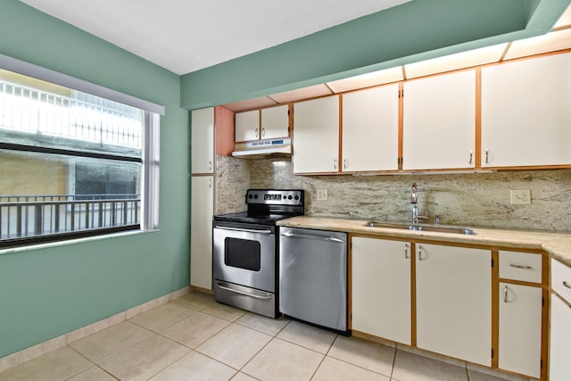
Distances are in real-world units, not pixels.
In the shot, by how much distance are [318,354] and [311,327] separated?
378 mm

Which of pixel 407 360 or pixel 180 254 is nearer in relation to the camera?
pixel 407 360

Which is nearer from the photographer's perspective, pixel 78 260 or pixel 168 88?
pixel 78 260

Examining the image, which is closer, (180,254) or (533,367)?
(533,367)

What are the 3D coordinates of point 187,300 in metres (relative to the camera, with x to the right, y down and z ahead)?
(-1.10, 1.24, 2.73)

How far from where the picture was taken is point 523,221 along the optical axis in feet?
6.31

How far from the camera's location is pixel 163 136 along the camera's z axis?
8.68 feet

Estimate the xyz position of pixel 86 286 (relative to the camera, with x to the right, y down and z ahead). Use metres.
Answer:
(-1.67, 0.81, 2.04)

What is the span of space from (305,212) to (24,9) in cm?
282

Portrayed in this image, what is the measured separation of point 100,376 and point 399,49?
3.02 metres

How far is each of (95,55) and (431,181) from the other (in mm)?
3175

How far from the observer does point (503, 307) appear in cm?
151

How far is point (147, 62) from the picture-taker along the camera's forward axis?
2.50 metres

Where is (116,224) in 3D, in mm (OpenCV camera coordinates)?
(-1674, 336, 2404)

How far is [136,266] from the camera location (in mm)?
2391

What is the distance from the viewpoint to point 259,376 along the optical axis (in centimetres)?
160

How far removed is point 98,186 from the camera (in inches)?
90.0

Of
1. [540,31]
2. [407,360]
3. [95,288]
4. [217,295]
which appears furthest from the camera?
[217,295]

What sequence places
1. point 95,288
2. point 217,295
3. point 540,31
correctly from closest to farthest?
point 540,31, point 95,288, point 217,295

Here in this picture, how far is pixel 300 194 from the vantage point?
2820mm

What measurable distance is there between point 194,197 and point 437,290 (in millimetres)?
2535

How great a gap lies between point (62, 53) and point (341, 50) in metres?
2.20

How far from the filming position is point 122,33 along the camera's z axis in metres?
2.05
